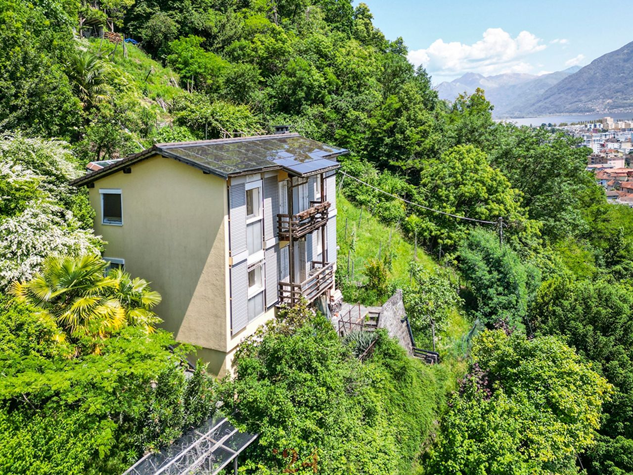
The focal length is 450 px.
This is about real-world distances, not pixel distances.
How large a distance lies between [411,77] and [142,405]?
159 ft

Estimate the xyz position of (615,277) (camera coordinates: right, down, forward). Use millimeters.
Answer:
(23557, 3171, 35344)

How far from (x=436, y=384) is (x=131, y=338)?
39.5ft

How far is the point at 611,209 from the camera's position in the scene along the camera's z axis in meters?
42.8

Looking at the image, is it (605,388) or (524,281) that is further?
(524,281)

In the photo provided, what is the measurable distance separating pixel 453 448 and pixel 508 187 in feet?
78.6

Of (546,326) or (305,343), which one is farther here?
(546,326)

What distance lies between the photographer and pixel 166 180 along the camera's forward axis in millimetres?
13953

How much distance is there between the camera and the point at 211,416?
11062 mm

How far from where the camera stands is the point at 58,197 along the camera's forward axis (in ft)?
47.5

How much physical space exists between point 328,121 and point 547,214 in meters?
19.4

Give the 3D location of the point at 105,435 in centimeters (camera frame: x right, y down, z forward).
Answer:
(-395, 370, 842)

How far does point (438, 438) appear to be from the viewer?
16250 mm

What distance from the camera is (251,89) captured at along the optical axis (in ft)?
115

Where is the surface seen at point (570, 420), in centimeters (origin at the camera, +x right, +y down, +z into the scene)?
(884, 635, 1562)

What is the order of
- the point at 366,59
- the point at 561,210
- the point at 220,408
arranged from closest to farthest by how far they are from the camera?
the point at 220,408
the point at 561,210
the point at 366,59

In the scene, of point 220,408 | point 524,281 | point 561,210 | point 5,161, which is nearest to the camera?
point 220,408

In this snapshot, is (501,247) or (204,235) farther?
(501,247)

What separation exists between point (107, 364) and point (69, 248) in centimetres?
477

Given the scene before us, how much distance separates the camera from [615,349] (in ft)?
64.0

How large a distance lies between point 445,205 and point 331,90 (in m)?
14.5

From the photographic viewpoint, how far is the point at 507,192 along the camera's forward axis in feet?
107

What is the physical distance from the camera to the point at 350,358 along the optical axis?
14383mm
